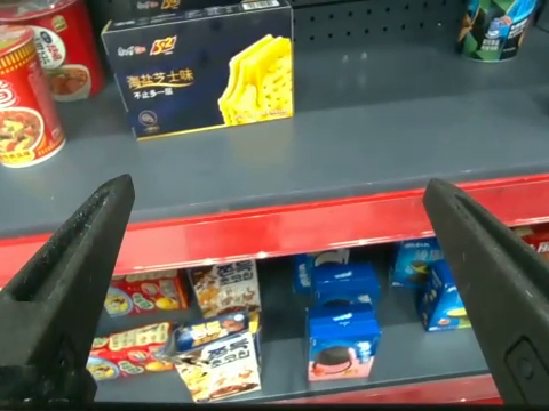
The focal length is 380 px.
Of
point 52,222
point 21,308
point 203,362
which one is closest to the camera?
point 21,308

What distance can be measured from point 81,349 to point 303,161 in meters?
0.251

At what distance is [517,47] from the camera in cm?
44.4

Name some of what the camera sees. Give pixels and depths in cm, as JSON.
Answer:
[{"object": "dark blue box", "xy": [209, 69], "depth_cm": 31.4}]

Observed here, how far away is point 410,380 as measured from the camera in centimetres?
56.7

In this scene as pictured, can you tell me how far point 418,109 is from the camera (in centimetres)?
37.6

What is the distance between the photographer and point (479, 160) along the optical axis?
12.24 inches

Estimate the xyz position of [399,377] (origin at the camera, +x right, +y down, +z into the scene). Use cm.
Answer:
(18.8, 26.0, 57.0)

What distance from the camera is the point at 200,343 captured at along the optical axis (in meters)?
0.473

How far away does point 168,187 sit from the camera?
0.289 meters

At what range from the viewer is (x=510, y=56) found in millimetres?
447

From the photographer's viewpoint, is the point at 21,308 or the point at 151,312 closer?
the point at 21,308

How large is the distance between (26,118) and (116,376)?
37.6cm

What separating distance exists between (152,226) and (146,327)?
34.1 cm

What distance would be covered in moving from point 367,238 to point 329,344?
0.260 metres

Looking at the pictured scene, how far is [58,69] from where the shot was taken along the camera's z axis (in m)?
0.376

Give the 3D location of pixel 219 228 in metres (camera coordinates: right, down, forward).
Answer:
(-0.041, 0.017, 0.271)

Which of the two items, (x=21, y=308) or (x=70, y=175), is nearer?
(x=21, y=308)
